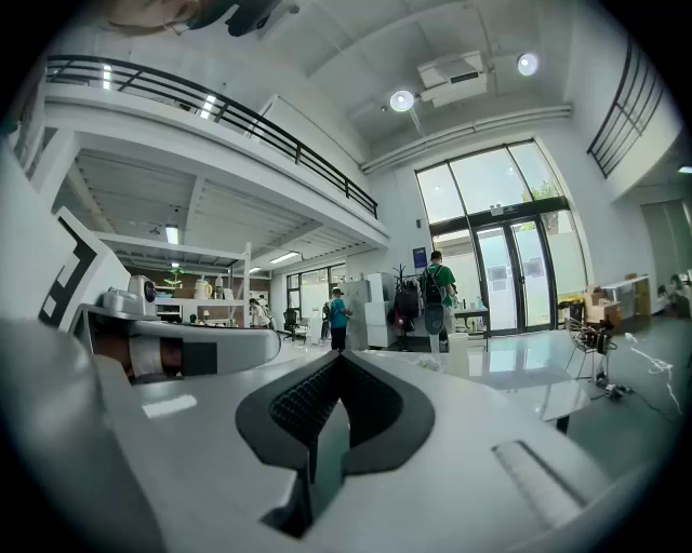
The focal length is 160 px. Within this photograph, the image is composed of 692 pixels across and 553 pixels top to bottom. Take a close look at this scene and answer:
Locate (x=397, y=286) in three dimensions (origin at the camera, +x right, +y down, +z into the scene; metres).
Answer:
(1.086, 0.300, 3.177)

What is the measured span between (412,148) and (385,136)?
118.6cm

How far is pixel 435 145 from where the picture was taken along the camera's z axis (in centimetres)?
313.3

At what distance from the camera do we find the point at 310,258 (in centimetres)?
544.3

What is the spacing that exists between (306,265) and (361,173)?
3.393 m

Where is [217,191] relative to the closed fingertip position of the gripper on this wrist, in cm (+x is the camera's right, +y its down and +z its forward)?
(-167.6, -113.3, 165.0)

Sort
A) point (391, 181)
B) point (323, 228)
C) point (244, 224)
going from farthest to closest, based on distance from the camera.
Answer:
1. point (391, 181)
2. point (323, 228)
3. point (244, 224)

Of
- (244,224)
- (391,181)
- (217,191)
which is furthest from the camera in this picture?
(391,181)

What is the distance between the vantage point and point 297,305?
5772 millimetres

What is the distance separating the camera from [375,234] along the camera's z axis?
3461 mm

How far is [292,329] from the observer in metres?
5.157

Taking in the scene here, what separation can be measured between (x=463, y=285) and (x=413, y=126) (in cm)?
446.6

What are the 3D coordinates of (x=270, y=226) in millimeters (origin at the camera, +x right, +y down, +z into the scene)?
(-1396, -882, 2960)

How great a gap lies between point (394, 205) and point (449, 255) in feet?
6.066

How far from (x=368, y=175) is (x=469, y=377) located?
5258 mm

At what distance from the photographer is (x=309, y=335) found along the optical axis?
15.672ft

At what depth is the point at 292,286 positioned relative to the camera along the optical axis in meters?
5.949

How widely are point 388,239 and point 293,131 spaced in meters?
3.168

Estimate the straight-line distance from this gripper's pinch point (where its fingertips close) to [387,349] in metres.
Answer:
3.488

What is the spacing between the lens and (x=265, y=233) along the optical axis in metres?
3.259

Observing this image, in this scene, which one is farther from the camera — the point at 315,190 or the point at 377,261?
the point at 377,261

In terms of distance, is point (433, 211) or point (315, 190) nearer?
point (315, 190)

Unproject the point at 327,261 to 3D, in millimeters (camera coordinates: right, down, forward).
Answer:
(-515, -319, 5232)

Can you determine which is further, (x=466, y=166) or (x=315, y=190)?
(x=466, y=166)

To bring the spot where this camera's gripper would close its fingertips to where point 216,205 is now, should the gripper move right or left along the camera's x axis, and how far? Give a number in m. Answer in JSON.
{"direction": "left", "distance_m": 1.924}

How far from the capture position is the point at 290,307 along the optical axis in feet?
19.079

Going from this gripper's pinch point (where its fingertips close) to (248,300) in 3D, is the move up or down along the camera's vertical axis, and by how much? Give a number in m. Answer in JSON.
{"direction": "down", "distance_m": 0.204}
